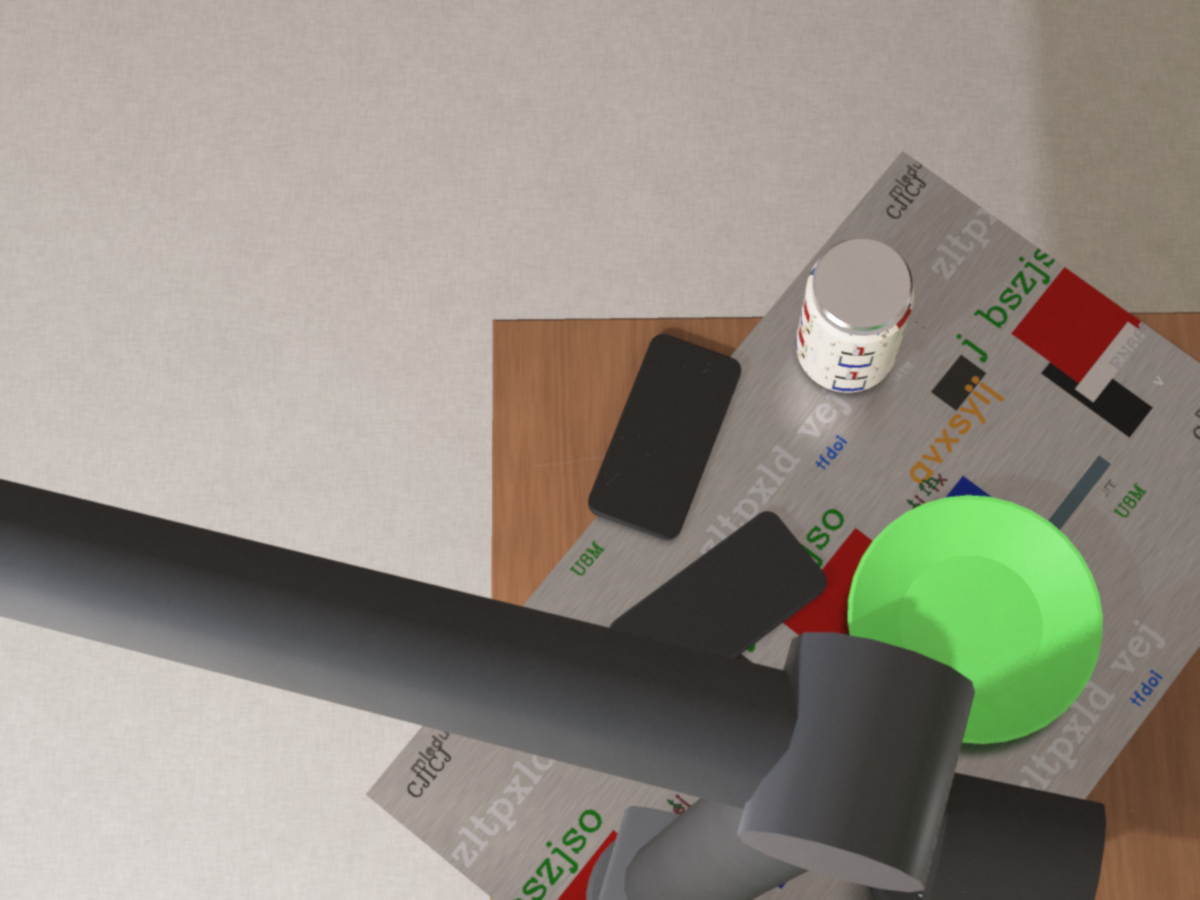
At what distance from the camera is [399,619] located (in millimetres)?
1096

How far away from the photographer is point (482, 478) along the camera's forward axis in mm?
2597

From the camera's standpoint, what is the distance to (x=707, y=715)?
1.061 meters

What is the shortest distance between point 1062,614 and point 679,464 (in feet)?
0.995

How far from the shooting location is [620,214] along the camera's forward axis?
105.72 inches

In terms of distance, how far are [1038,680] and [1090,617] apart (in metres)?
0.060

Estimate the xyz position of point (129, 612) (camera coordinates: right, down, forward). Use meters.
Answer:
(-0.215, 0.074, 1.124)

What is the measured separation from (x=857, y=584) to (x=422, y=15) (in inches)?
46.83

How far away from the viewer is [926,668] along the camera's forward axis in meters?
1.050

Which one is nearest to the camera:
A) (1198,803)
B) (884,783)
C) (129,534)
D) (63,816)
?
(884,783)

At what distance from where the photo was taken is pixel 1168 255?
266.7 cm

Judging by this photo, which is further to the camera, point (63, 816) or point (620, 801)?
point (63, 816)

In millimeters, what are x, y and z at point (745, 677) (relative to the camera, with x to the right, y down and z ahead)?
(63, 99, 1070)

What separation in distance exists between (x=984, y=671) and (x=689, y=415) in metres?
0.290

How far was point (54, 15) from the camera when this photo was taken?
2.762 meters

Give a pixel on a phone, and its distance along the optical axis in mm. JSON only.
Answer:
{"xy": [731, 591], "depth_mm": 1814}

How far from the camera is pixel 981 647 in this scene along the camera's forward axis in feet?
5.920

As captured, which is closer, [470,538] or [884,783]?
[884,783]
